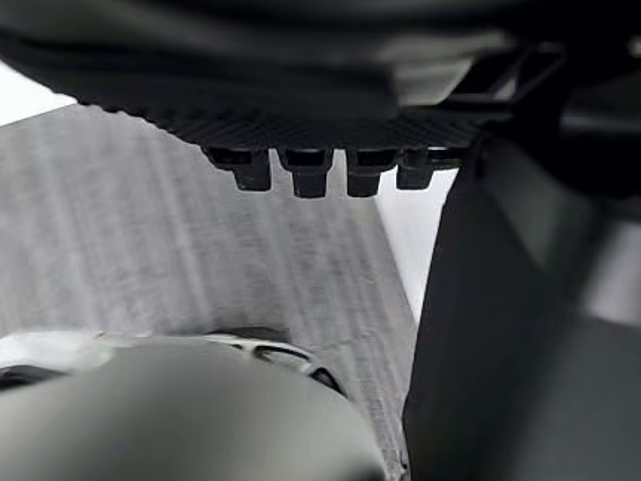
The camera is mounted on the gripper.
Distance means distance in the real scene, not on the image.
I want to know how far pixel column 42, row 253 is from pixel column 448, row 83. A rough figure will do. 68 centimeters
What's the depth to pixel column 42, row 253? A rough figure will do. 61 centimeters
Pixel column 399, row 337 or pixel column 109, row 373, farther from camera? pixel column 399, row 337
